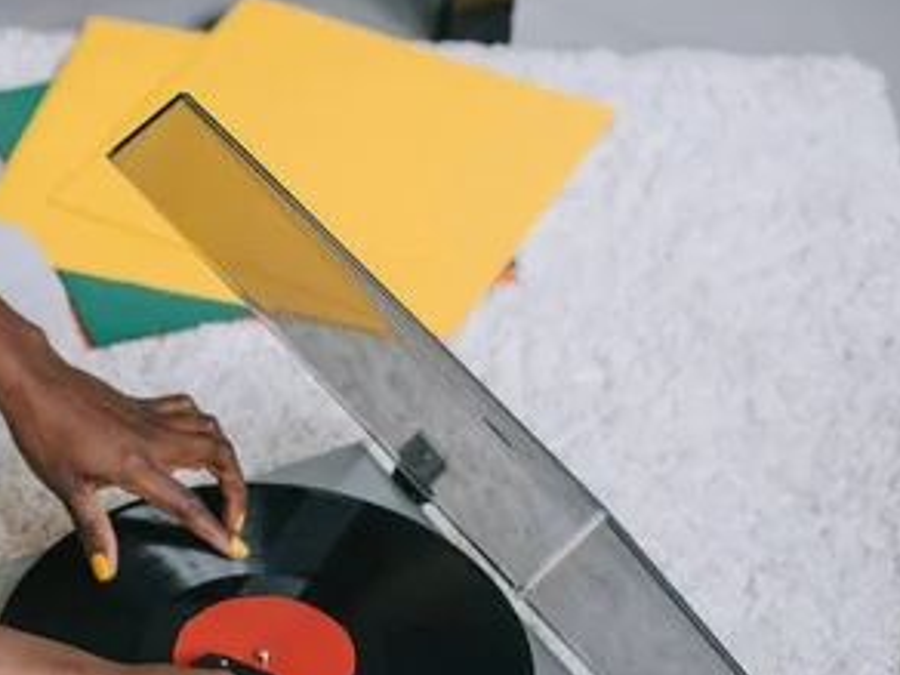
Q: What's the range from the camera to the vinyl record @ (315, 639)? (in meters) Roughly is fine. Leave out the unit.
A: 1.8
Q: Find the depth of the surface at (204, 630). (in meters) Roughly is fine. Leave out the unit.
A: 1.8
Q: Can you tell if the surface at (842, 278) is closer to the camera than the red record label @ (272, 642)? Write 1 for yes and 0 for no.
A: 0
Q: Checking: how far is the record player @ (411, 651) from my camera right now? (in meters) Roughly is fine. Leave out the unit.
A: 1.8
